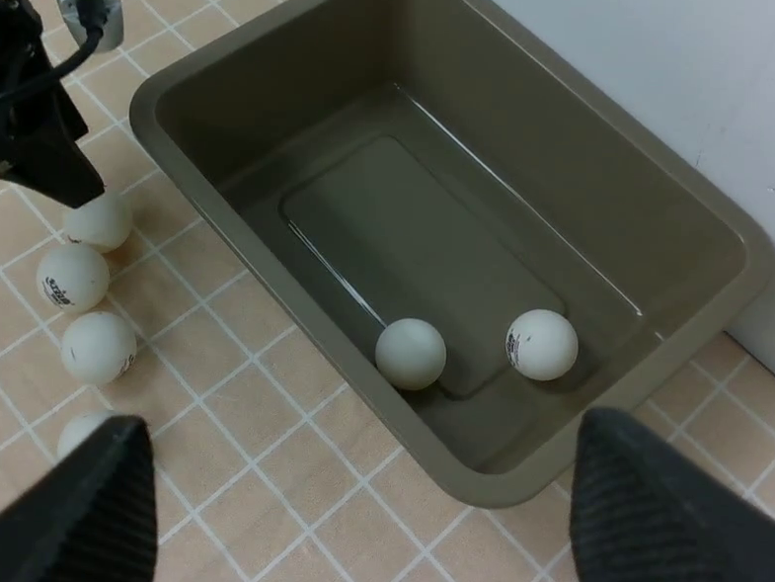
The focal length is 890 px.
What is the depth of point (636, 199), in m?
0.516
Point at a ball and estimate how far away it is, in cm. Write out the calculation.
Position in the image: (412, 343)
Edges: (410, 318), (410, 389)
Size in pixels = 389 - 318 = 71 px
Actual size ~ 3.9 cm
Distance = focal length * actual size / size in pixels = 890 * 3.9 / 71 = 48.9 cm
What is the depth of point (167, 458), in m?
0.487
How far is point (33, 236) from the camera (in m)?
0.553
